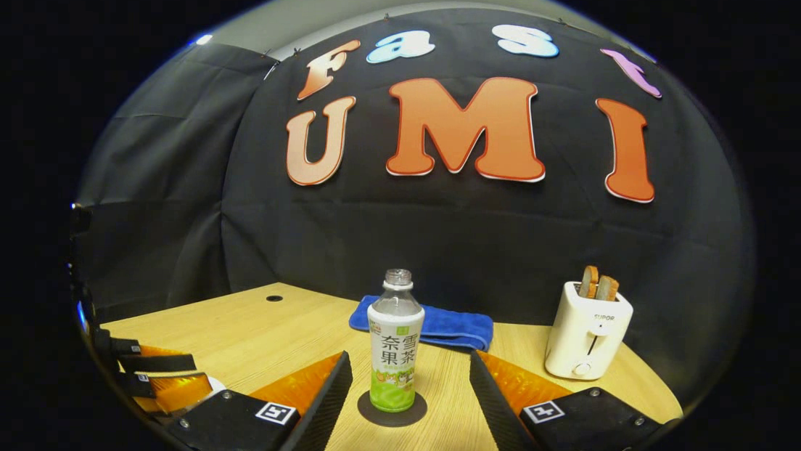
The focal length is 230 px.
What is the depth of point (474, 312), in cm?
50.5
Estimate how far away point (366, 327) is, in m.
0.442
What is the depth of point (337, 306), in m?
0.561
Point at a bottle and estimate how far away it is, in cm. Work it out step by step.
Pixel: (395, 345)
Edge pixels: (371, 340), (419, 340)
Size in the image = 419 - 371 = 48 px
Real size ≈ 4.4 cm
Depth = focal length × real size / size in the image = 230 × 4.4 / 48 = 21.1 cm
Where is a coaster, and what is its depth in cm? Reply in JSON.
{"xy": [393, 419], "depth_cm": 20.5}
